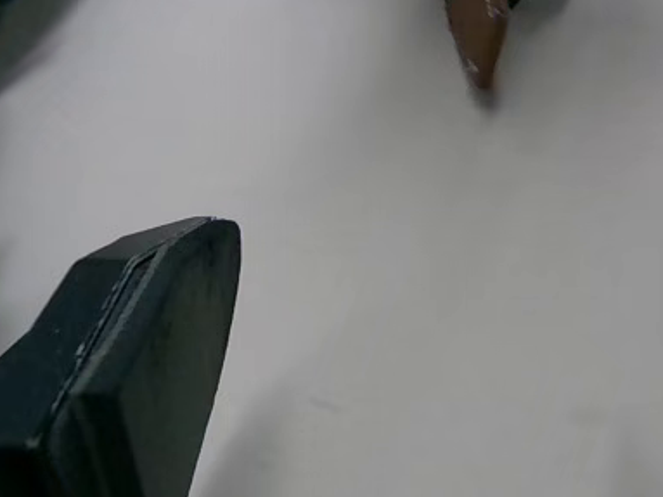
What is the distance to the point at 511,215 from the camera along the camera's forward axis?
0.170m

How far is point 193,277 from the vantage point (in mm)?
80

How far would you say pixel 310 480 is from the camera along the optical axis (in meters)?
0.129

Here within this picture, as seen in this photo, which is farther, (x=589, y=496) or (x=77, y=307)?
(x=589, y=496)

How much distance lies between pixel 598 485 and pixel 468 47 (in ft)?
0.393

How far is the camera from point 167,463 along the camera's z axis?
0.073 m

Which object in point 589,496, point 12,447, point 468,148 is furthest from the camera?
point 468,148

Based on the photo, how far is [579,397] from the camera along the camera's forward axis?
0.141 meters

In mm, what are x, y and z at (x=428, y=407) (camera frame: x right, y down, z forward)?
(20, 33, 139)

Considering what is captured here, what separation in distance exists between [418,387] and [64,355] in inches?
3.58

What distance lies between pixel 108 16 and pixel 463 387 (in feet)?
0.484

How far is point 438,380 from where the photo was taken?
0.468 ft

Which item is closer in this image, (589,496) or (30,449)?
(30,449)

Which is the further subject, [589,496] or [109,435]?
[589,496]

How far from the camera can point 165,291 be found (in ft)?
0.235

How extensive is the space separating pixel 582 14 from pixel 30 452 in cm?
21.2

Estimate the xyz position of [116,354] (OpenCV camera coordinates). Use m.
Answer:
(-0.019, 0.009, 0.064)

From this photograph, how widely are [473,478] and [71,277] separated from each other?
92 mm

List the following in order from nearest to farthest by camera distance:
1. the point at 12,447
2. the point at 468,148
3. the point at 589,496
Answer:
the point at 12,447, the point at 589,496, the point at 468,148

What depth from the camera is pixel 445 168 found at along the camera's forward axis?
17.8 centimetres

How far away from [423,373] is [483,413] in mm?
15

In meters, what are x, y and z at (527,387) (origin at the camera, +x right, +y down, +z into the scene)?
(0.042, 0.030, 0.143)

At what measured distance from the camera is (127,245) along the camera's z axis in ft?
0.259
